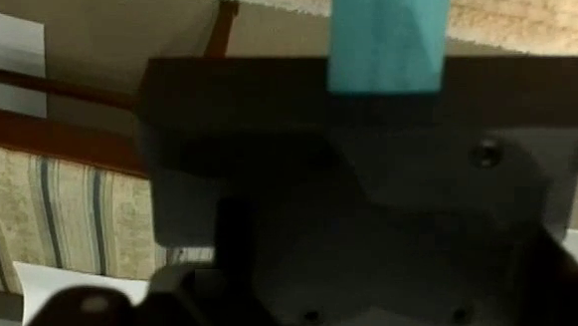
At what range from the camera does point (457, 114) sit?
14.1cm

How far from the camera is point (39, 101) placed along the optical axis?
4.617 ft

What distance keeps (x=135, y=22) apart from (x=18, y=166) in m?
0.46

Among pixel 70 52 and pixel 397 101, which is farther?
pixel 70 52

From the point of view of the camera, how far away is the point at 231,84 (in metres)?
0.15

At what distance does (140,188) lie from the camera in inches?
37.90

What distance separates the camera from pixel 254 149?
0.14 meters

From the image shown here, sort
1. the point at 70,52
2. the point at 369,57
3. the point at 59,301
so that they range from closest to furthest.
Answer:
1. the point at 59,301
2. the point at 369,57
3. the point at 70,52

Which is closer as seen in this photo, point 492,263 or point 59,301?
point 59,301

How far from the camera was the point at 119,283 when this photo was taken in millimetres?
1140

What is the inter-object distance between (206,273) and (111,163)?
0.87 m

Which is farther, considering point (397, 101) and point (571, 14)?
point (571, 14)

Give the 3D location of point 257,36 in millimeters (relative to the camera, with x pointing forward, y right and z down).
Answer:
(1325, -60, -230)

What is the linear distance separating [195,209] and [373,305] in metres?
0.04

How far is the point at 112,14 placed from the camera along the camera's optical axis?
132.7 centimetres

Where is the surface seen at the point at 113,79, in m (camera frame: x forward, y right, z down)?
(1.448, -0.354, -0.169)

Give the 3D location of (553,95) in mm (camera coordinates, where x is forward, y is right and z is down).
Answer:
(148, 52, -13)

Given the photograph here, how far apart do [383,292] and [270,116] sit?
0.148 feet

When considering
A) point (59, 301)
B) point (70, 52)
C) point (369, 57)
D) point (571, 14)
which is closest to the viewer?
point (59, 301)

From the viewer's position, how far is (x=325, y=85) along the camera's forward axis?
0.495 ft

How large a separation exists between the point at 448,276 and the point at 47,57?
1396 mm

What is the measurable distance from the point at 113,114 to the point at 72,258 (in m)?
0.38

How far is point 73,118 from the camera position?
4.660 ft
